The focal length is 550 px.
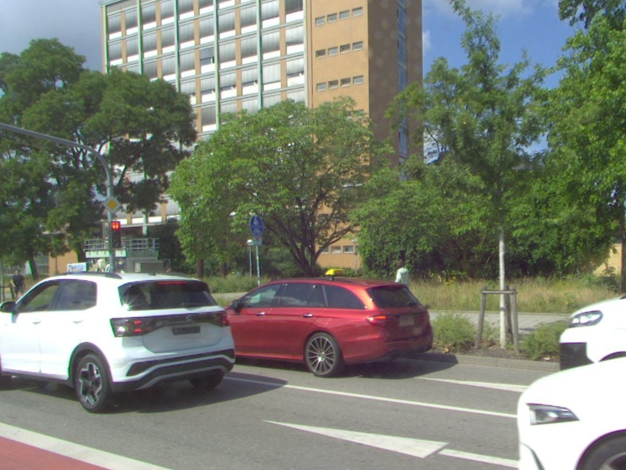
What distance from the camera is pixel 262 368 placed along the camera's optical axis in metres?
9.33

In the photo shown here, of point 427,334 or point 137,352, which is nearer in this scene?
point 137,352

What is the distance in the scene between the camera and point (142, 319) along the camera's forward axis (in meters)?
6.49

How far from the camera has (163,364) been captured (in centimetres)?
658

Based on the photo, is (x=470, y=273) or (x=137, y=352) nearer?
(x=137, y=352)

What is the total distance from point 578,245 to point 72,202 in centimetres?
3847

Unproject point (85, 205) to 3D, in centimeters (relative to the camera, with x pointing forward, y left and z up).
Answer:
(4741, 1771, 209)

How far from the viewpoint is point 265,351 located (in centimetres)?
918

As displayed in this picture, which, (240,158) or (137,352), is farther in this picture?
(240,158)

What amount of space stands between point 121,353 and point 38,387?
2.55 meters

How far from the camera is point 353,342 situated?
8043 mm

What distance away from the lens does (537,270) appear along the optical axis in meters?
27.2

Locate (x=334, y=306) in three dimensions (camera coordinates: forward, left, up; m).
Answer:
(8.38, -0.34, -1.04)

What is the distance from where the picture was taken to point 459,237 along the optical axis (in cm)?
2250

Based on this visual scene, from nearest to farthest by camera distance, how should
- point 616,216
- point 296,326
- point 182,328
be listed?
point 182,328 < point 296,326 < point 616,216

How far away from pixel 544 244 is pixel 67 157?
47829mm

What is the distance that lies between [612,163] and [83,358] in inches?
509

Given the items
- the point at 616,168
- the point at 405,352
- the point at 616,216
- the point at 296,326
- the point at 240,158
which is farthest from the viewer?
the point at 240,158

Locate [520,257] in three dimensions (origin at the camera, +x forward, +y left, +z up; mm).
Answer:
(27349, -10705, -1094)

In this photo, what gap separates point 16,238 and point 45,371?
19575 mm

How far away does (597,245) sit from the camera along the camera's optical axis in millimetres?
25489

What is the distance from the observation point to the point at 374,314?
313 inches

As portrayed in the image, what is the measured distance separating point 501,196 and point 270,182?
14.2 meters
